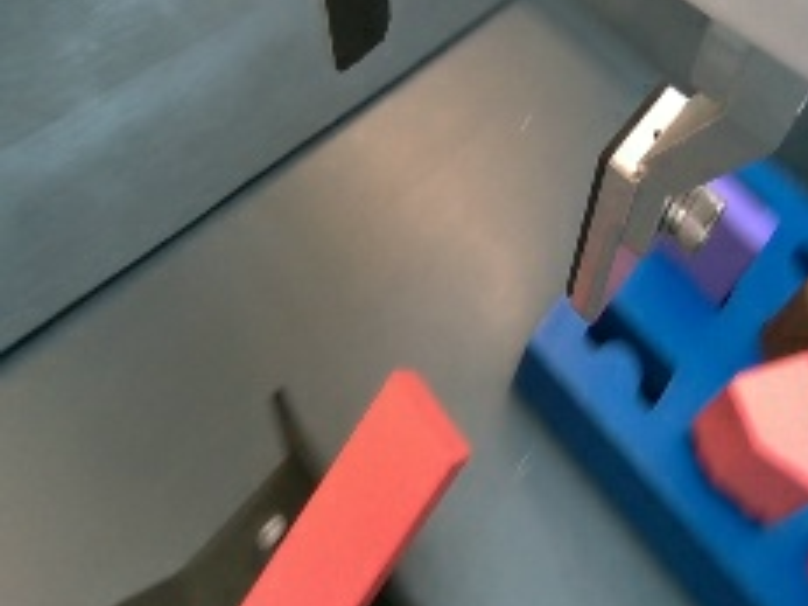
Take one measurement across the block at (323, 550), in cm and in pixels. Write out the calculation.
Physical span ~ 4.5 cm
Edge pixels: (291, 529), (378, 587)
Apparent span = sqrt((378 - 291)**2 + (587 - 529)**2) = 105 px
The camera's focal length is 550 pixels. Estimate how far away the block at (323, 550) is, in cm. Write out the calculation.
Depth = focal length * physical span / apparent span = 550 * 4.5 / 105 = 23.6 cm
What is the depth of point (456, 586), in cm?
31.0
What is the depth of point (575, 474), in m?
0.35
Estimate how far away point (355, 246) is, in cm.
40.0
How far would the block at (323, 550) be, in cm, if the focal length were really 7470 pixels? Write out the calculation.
Depth = focal length * physical span / apparent span = 7470 * 4.5 / 105 = 320.1 cm
